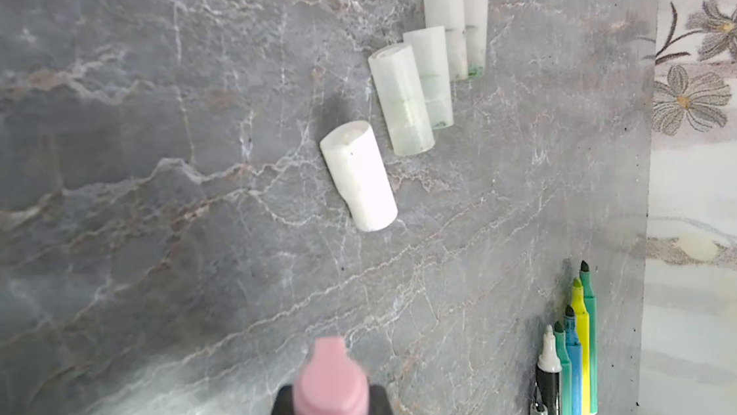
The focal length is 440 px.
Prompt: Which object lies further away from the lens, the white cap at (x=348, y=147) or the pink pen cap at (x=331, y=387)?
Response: white cap

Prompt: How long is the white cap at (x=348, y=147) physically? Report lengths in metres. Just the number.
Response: 0.03

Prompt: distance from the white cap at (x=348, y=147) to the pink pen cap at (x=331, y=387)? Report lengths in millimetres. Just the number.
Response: 68

